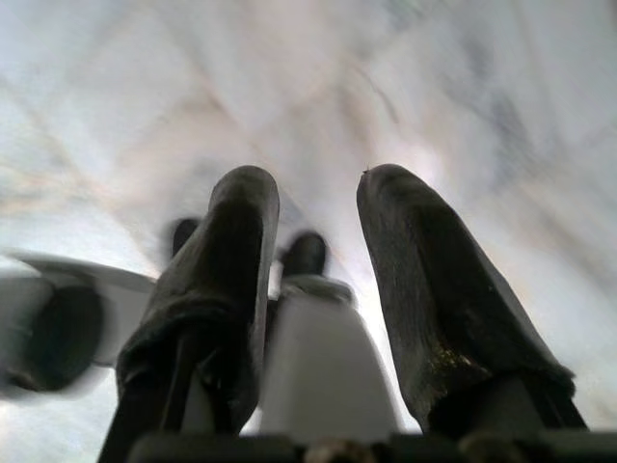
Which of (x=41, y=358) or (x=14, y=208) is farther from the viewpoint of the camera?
(x=14, y=208)

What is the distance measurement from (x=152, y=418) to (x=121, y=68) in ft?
2.20

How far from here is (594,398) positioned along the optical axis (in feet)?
2.10

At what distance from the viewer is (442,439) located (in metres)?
0.06

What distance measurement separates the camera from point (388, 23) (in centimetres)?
59.0

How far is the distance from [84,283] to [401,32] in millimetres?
546

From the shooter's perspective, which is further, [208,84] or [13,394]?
[208,84]

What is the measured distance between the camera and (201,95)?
0.61 m

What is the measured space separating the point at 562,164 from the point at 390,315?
658 millimetres

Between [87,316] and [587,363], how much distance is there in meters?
0.73

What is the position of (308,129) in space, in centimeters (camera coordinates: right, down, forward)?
(0.0, -15.3, 61.7)

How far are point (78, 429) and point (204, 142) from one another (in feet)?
1.86

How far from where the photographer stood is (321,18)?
0.59 m

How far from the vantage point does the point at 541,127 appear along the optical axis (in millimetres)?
598

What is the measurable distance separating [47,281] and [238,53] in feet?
1.46

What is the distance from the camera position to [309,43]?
0.60m

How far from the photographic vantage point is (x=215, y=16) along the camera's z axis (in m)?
0.60

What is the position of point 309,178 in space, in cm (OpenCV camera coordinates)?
(0.3, -7.6, 62.7)

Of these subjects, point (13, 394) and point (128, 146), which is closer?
point (13, 394)

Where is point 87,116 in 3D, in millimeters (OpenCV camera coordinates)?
(-353, -176, 621)

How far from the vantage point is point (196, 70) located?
0.61 metres
